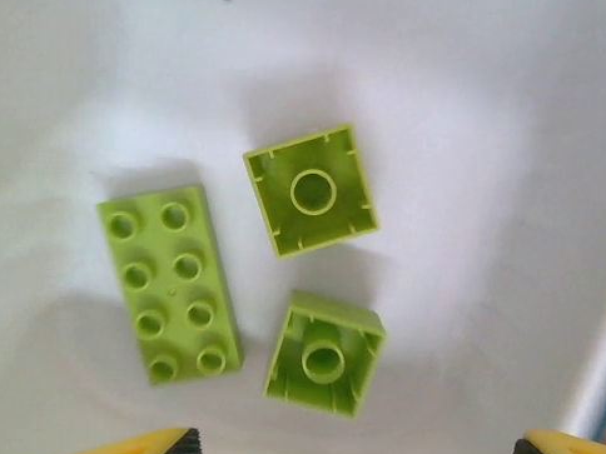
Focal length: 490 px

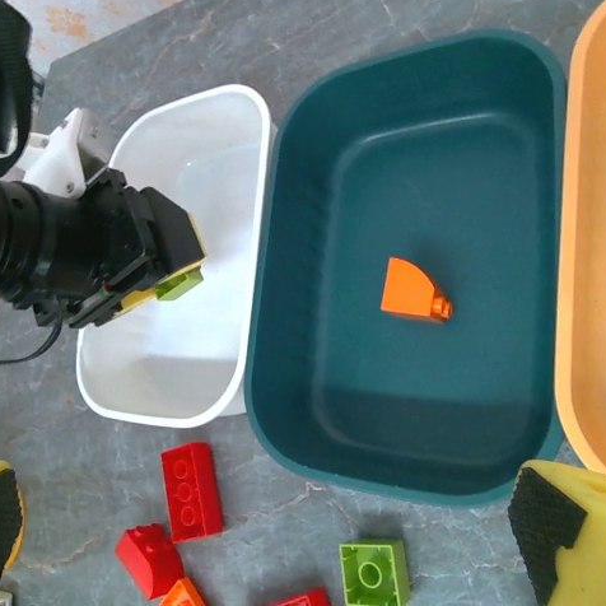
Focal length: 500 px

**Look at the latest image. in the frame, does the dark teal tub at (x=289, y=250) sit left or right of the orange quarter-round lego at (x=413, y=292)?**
left

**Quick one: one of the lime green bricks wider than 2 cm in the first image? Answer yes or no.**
yes

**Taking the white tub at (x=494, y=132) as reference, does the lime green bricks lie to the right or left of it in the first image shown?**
left

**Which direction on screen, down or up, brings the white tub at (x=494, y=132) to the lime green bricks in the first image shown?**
down

